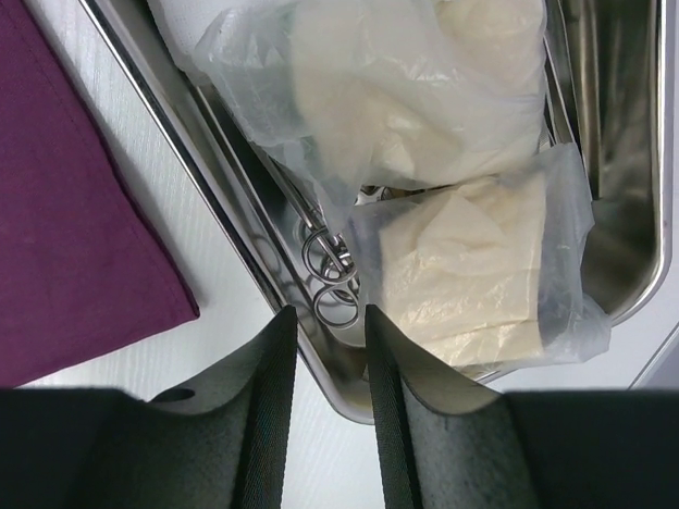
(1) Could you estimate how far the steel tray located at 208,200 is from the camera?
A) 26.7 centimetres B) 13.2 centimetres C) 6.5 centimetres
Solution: B)
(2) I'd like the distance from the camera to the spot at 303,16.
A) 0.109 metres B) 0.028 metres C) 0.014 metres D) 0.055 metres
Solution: A)
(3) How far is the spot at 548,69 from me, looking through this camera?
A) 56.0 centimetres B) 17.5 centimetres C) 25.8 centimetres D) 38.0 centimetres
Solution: B)
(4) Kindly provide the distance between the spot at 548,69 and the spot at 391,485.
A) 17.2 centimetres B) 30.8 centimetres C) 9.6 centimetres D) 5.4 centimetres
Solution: A)
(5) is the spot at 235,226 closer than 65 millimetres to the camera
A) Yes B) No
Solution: B)
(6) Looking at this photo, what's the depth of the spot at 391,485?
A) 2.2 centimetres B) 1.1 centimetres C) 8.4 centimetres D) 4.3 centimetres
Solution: C)
